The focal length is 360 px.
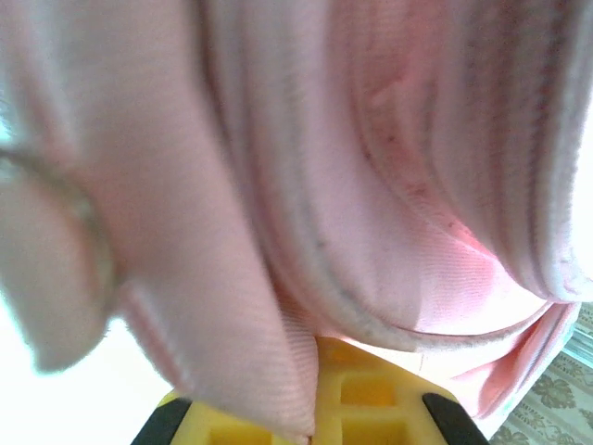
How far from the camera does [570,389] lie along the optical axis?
68.2 cm

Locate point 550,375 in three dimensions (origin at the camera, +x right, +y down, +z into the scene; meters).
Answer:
(0.499, 0.304, 0.710)

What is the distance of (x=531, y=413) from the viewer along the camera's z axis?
26.45 inches

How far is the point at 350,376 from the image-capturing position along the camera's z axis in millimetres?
71

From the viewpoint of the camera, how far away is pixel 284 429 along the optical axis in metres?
0.05

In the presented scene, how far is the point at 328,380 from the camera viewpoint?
69mm

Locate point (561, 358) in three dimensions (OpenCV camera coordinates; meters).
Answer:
(0.532, 0.275, 0.727)

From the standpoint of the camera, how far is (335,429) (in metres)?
0.06

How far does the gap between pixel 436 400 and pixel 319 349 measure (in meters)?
0.03

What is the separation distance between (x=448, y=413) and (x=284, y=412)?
27mm

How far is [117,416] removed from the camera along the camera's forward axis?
156 mm

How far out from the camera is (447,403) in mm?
60

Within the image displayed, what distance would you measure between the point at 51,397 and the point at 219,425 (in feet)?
0.38

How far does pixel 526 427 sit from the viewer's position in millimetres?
656

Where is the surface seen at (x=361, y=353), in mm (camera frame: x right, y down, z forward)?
(14, 29, 79)
